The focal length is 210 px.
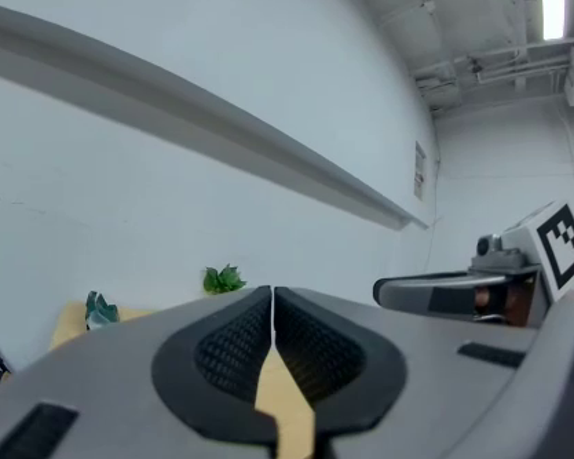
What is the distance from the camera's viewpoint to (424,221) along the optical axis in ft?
7.340

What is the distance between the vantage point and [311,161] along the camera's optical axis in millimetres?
1004

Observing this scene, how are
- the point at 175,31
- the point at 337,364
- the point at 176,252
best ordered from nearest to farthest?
the point at 337,364, the point at 175,31, the point at 176,252

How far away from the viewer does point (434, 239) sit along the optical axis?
2479 mm

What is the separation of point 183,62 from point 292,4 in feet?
2.406

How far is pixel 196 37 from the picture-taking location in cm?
44.3

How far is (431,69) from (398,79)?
0.783m

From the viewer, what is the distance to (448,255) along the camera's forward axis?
2.344 meters

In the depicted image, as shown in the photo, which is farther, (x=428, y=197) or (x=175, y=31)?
(x=428, y=197)

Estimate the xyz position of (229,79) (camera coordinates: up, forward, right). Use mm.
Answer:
(488, 549, -189)

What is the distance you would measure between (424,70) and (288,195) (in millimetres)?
2500

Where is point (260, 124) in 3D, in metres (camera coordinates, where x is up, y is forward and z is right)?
(0.386, 0.699, -0.096)

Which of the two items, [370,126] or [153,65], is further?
[370,126]

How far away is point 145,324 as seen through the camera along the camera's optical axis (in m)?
0.069

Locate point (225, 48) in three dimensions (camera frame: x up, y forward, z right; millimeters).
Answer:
(602, 515, -207)

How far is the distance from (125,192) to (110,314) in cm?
37.7

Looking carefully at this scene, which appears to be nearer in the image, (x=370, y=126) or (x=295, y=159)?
(x=295, y=159)

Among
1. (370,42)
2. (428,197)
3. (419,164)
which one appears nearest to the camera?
(370,42)

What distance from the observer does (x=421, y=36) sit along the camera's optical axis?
135.1 centimetres

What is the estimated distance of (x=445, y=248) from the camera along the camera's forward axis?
7.793 feet

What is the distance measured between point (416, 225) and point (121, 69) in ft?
9.283

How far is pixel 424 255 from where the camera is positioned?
2.552 meters

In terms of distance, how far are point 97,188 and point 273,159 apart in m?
0.712
